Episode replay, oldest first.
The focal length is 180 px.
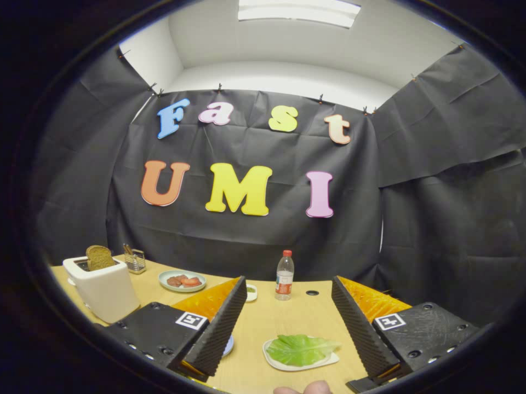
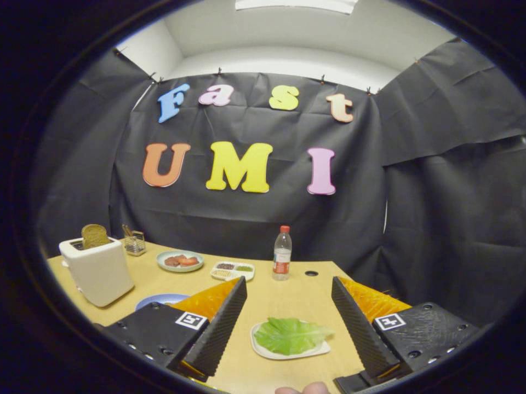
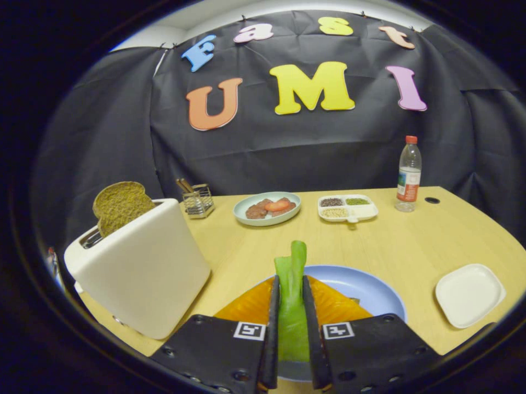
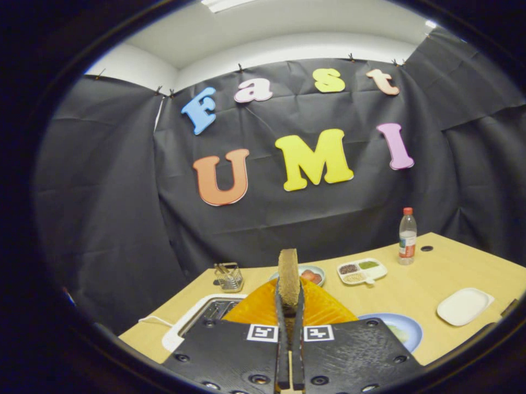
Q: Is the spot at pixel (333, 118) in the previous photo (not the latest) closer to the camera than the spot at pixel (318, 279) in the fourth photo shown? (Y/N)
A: N
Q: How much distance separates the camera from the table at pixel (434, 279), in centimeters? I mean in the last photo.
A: 26.7
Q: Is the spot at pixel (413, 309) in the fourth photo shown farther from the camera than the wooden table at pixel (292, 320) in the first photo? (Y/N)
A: N
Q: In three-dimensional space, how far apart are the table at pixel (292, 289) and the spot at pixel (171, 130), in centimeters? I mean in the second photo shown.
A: 120.7
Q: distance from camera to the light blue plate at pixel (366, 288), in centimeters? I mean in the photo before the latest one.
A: 17.7
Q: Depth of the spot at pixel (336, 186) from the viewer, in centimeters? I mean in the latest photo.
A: 81.1
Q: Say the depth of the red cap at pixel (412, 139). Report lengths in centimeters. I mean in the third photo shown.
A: 31.2
